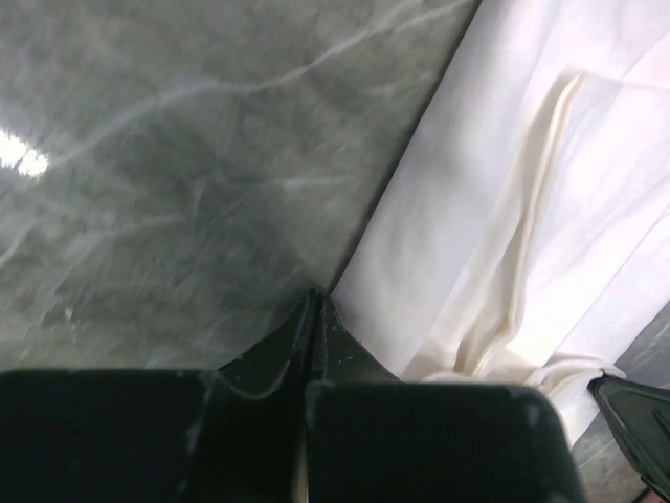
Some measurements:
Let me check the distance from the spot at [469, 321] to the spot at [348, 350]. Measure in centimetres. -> 10.3 centimetres
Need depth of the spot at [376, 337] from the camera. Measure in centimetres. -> 14.8 centimetres
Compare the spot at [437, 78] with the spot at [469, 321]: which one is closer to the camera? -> the spot at [437, 78]
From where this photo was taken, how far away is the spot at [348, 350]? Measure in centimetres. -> 9.1 centimetres
